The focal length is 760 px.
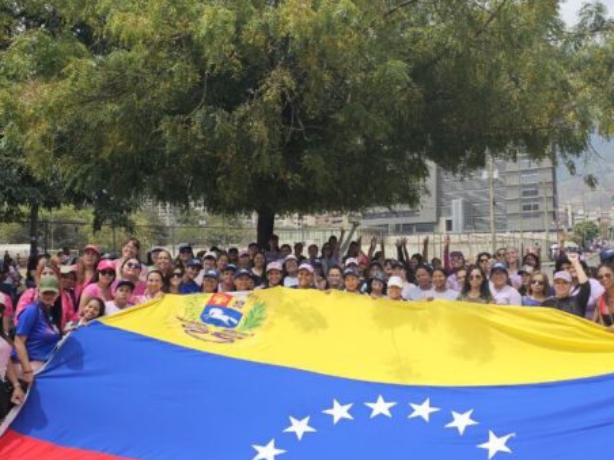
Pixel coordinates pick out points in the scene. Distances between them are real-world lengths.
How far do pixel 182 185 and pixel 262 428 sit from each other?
20.6 feet

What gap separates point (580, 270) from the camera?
27.3 ft

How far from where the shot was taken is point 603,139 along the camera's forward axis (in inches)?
475

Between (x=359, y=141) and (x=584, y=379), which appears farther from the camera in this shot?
(x=359, y=141)

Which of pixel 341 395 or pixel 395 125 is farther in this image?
pixel 395 125

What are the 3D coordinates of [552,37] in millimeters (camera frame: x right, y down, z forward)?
(3849, -3028, 11718)

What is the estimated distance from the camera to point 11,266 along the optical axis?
776 inches

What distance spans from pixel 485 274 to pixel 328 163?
2676mm

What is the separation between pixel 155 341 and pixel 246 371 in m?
0.94

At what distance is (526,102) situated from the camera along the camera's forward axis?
36.0ft

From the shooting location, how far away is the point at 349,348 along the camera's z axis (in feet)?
22.0

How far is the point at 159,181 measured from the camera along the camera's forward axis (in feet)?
37.1

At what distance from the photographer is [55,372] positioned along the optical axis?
21.7ft

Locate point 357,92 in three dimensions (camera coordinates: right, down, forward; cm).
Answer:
(66, -176, 971)

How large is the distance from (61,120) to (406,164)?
5.28m

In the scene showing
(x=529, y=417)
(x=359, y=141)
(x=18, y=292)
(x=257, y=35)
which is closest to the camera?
(x=529, y=417)

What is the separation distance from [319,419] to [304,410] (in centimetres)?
16

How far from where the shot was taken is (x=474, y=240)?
5357 cm

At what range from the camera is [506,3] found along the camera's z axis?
9.61 metres

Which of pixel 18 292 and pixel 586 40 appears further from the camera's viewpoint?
pixel 18 292

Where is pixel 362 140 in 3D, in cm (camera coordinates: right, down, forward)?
(78, -127, 1070)

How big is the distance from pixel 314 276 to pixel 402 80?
2.66 meters

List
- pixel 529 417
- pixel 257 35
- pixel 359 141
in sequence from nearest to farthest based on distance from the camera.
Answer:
pixel 529 417 < pixel 257 35 < pixel 359 141
